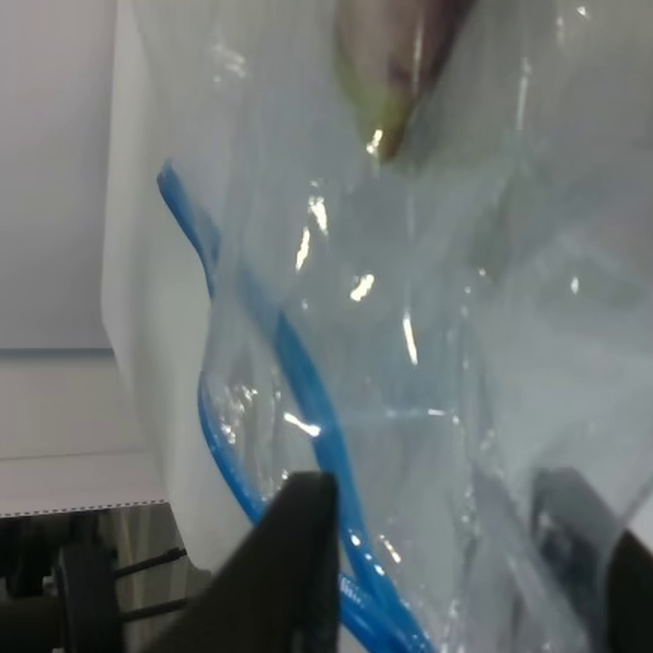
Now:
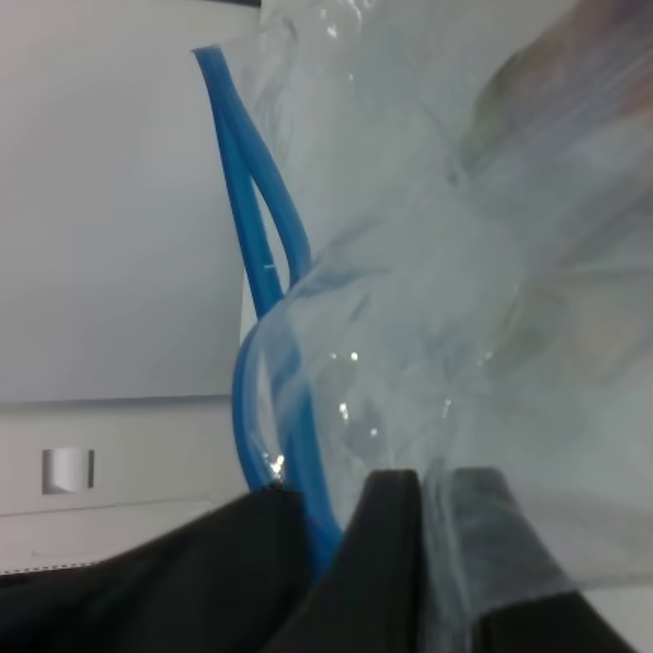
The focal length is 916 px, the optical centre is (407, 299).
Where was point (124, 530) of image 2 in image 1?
[12, 484]
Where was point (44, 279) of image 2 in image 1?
out of view
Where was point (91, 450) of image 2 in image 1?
out of view
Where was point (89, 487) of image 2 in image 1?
out of view
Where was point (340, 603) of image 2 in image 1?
on the gripper
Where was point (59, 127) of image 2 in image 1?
out of view
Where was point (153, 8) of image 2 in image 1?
out of view
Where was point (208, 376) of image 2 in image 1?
[71, 328]
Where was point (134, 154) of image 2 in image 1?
out of view
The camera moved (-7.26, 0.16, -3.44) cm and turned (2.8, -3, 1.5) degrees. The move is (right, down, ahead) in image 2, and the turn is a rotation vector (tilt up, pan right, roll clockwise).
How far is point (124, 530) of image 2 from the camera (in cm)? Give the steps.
In image 1: (12, 484)
Lens distortion: small
With the camera's turn undone = (12, 484) rotated by (-2.8, 3, -1.5) degrees = (69, 536)
Disparity in x = 69 − 124 = -55 px
Pixels from centre = 69 − 407 = -338 px
Depth = (focal length × move right − pixels from centre × move ahead) / disparity = (916 × (-7.26) − (-338) × (-3.44)) / (-55) = (-6650.16 − 1162.72) / (-55) = -7812.88 / (-55) = 142.1 cm
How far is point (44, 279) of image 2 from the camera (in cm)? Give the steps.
In image 1: out of view, so can't triangulate
Estimated depth ≈ 84.4 cm
